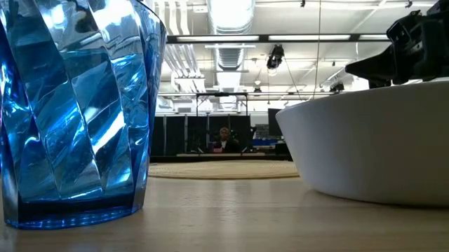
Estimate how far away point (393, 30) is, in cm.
41.9
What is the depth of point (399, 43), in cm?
41.7
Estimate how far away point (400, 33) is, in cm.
40.6
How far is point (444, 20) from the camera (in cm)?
39.0
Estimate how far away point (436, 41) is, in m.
0.314
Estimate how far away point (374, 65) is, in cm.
39.9
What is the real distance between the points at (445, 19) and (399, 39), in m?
0.069
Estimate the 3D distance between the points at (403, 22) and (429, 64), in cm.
11.1
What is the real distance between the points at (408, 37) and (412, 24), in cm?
2.0
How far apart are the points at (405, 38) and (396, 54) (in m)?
0.056
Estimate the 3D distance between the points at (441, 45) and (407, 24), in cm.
10.1
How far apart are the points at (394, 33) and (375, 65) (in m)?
0.082
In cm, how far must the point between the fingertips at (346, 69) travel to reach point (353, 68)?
1.1
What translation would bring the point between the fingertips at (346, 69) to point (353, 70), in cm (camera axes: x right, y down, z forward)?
0.7, 0.4, -1.0
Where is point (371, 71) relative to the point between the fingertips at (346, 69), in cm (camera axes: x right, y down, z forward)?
3.1, 0.8, -2.2
